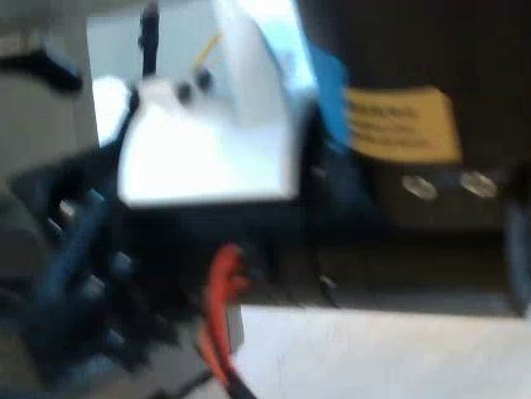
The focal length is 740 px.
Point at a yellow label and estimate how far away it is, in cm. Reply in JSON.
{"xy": [398, 126], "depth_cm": 15.2}
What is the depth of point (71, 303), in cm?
19.0
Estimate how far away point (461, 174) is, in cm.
15.9
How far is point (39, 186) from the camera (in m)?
0.233
